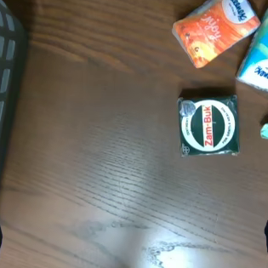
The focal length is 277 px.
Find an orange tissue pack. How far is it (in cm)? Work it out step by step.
Pixel: (215, 25)
Endpoints: (183, 47), (249, 1)
Size in pixels = √((249 - 183)² + (47 - 1)²) = 80 px
Real size ≈ 7.5 cm
Distance from the camera = focal length × real size / size in pixels = 277 × 7.5 / 80 = 26.0 cm
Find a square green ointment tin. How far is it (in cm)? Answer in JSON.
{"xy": [208, 126], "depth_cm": 29.5}
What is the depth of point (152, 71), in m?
0.32
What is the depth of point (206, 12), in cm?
26.8
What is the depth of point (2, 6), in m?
0.28
